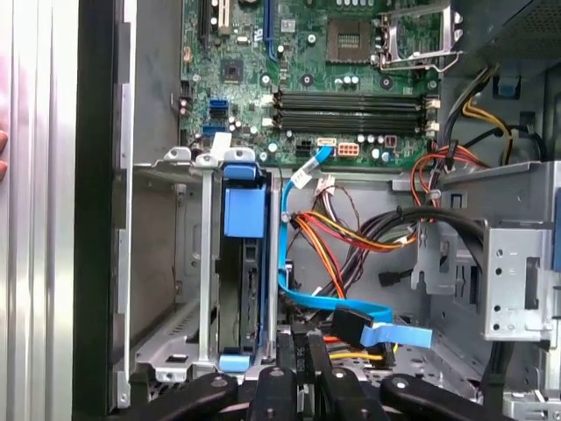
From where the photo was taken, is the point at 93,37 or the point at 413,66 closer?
the point at 93,37

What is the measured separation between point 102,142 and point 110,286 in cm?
7.4

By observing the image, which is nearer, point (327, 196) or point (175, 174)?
point (175, 174)

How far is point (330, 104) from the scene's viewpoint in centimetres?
32.2

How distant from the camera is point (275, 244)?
20.2 centimetres

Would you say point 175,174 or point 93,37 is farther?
point 175,174

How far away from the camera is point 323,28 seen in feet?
1.075

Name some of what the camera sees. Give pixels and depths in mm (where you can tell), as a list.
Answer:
- disk (239,289): 196 mm
- cables (351,238)

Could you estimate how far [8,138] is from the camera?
35.1 centimetres

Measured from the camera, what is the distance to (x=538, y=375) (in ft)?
0.628

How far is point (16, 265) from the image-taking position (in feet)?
1.160

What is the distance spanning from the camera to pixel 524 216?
0.206m

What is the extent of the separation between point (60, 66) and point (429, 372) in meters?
0.432

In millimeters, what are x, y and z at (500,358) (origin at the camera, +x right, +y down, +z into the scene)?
(130, 84, 201)

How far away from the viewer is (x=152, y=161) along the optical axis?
276mm

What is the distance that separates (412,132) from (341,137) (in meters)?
0.066

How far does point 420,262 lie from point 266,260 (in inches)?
5.93

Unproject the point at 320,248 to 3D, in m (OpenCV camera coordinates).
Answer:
(0.032, 0.027, 0.280)
